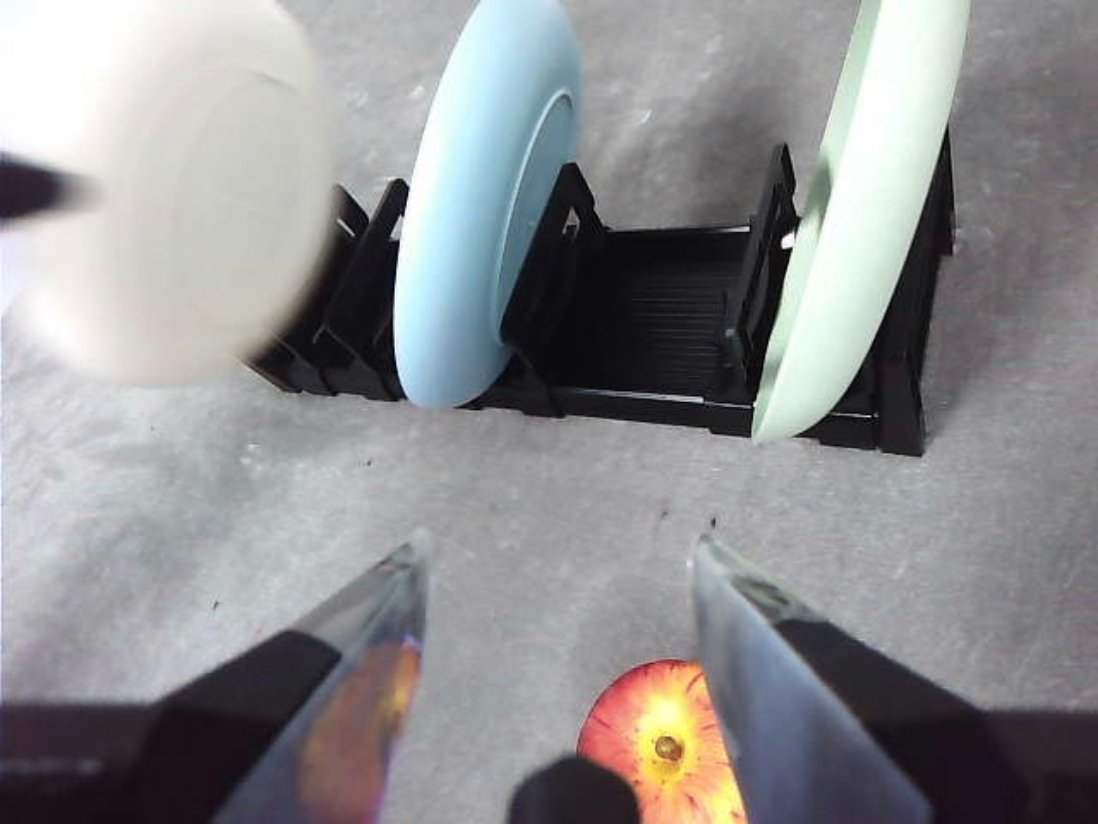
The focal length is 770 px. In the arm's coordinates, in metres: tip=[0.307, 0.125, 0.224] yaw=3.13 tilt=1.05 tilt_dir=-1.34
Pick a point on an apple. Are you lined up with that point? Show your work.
Apple: at (649, 730)
Spot straight below the gripper: (773, 787)
Error right in the image ~ -0.031 m
Error up in the image ~ 0.011 m
Image right, in the arm's axes = (cos(yaw), sin(yaw)) = (cos(3.13), sin(3.13)) = (-1.000, 0.012)
Image up, in the arm's axes = (-sin(yaw), cos(yaw)) = (-0.012, -1.000)
Move = error right * image right + error up * image up = -0.031 * (-1.000, 0.012) + 0.011 * (-0.012, -1.000) = (0.031, -0.011) m
New position = tip + move = (0.307, 0.125) + (0.031, -0.011) = (0.338, 0.114) m
Distance to move = sqrt(0.031**2 + (-0.011)**2) = 0.033 m
Lined up (within 0.02 m)? 0.033 >= 0.02, so no
